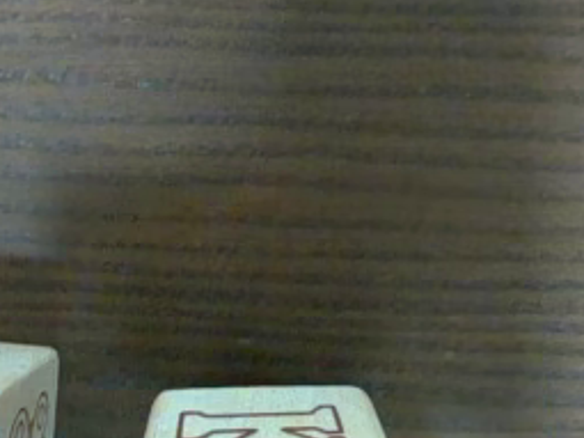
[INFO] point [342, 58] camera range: 11.3 cm
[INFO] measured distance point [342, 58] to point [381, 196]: 2.1 cm
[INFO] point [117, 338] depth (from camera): 11.0 cm
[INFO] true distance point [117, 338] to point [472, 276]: 5.4 cm
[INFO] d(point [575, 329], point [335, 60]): 5.5 cm
